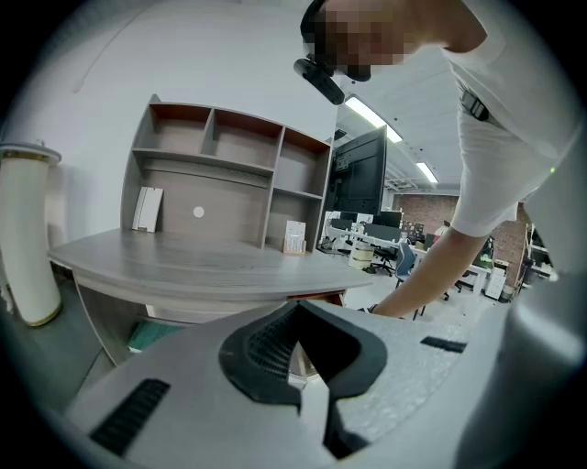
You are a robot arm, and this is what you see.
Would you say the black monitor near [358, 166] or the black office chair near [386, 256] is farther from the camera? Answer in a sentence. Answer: For the black monitor near [358, 166] versus the black office chair near [386, 256], the deeper object is the black office chair.
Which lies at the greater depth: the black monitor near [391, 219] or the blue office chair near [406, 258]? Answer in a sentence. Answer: Between the black monitor near [391, 219] and the blue office chair near [406, 258], the one lying at greater depth is the black monitor.
